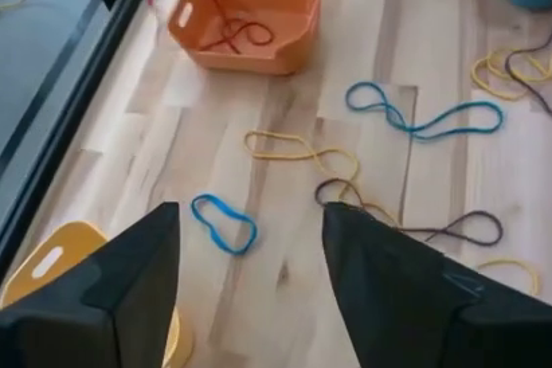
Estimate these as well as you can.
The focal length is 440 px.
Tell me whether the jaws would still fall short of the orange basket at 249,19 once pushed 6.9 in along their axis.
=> Yes.
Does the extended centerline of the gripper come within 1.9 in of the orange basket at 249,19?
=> Yes.
